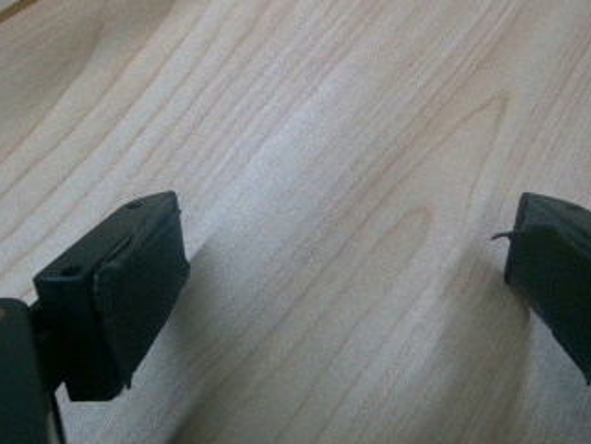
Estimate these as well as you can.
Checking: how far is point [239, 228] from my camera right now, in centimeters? Around 10.7 centimeters
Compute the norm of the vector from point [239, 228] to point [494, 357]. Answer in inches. Around 2.7 inches
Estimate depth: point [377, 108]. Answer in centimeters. Around 12.1 centimeters
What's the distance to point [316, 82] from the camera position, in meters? Around 0.126 meters
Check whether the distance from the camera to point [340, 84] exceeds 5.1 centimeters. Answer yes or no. Yes
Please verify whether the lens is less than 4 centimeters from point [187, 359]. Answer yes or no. No
